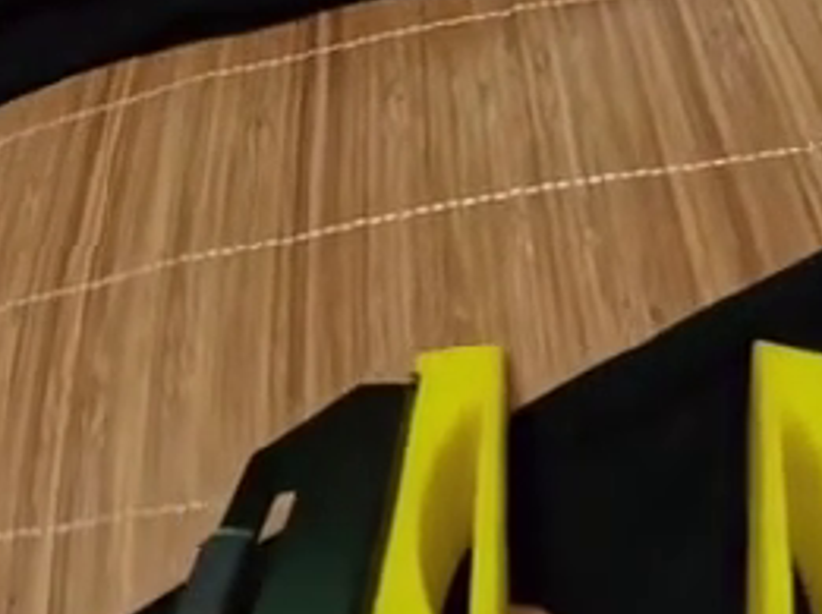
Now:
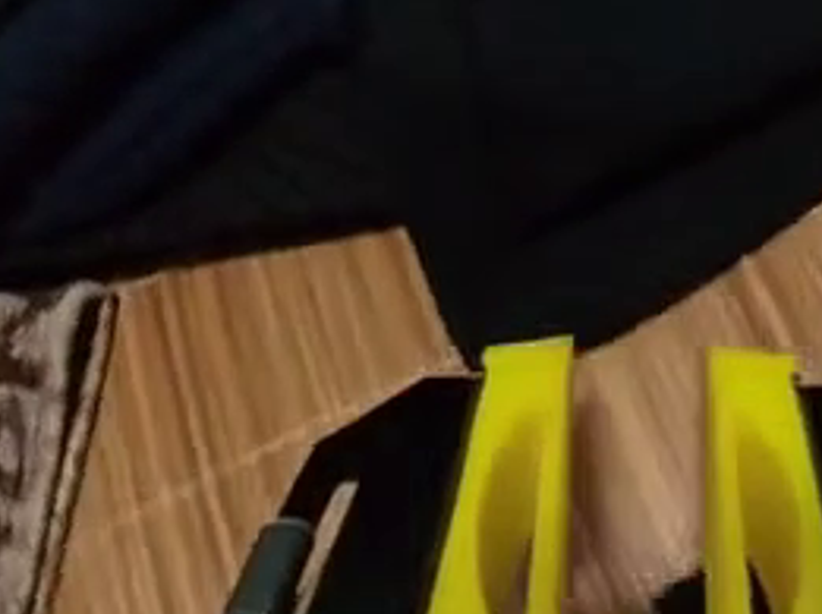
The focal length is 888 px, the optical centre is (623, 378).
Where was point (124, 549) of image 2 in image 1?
out of view
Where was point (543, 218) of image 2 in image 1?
[178, 7]
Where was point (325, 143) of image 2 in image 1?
out of view
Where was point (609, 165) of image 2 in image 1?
out of view
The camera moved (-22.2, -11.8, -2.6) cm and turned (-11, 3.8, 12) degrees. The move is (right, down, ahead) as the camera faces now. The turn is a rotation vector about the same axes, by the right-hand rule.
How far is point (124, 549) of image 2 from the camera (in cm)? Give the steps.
Match in image 1: out of view, so can't triangulate
Depth ≈ 32.2 cm
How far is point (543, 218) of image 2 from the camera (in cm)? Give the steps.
Match in image 1: (178, 7)
Lens distortion: too large to triangulate
Depth ≈ 32.0 cm
